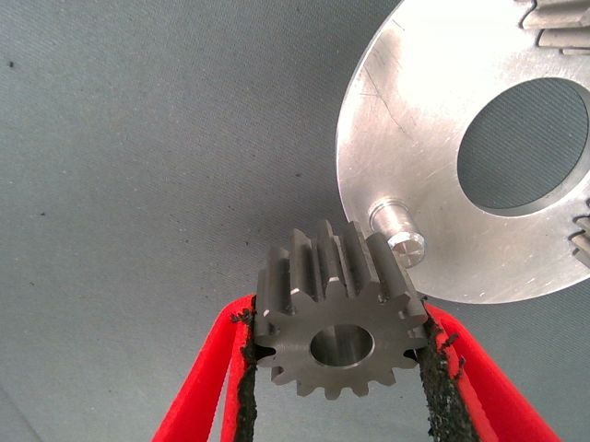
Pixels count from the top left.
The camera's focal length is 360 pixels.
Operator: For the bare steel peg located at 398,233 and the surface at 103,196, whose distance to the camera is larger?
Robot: the surface at 103,196
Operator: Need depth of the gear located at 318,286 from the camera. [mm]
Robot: 81 mm
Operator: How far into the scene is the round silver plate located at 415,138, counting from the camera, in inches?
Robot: 5.1 in
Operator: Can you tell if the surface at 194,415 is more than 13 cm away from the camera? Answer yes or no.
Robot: no
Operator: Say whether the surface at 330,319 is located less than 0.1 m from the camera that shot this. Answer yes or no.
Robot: yes
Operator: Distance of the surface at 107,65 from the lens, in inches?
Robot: 4.8 in
